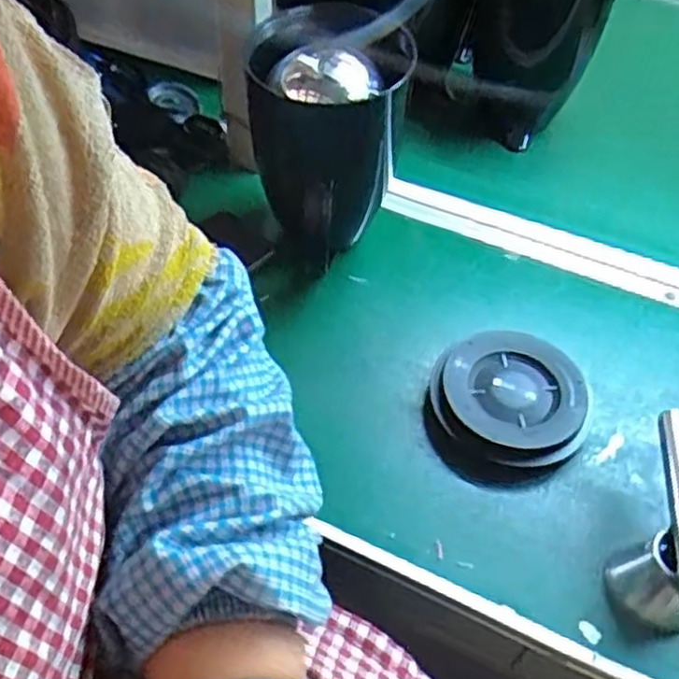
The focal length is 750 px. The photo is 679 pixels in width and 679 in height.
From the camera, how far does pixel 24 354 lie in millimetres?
243

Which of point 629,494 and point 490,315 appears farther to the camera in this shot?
point 490,315

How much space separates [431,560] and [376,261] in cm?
28.9

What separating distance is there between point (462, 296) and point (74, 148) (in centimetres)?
46.3

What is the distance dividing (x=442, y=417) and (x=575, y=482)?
108 millimetres

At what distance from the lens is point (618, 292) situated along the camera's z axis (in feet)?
2.225

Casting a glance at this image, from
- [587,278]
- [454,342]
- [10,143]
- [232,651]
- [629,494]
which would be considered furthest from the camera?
[587,278]

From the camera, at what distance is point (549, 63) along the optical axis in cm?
86.9

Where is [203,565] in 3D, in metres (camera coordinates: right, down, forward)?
(-0.052, 0.086, 0.279)

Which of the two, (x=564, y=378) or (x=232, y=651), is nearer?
(x=232, y=651)

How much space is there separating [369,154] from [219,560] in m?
0.367

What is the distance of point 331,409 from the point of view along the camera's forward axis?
58.3 cm

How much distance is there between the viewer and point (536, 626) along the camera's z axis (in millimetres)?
493

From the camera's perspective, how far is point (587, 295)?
67.7 cm

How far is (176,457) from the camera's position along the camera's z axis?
31.1cm

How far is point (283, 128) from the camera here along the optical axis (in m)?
0.586

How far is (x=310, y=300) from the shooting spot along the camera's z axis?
652mm

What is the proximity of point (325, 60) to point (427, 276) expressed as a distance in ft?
0.697

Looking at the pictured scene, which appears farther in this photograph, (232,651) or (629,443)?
(629,443)

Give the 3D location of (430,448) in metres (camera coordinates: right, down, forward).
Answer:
(0.068, 0.083, 0.574)

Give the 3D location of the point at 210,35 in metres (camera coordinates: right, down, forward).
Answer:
(-0.121, -0.286, 0.700)

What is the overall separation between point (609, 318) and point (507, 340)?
11.3cm

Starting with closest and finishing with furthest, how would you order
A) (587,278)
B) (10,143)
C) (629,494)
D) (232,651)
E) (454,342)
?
(10,143), (232,651), (629,494), (454,342), (587,278)
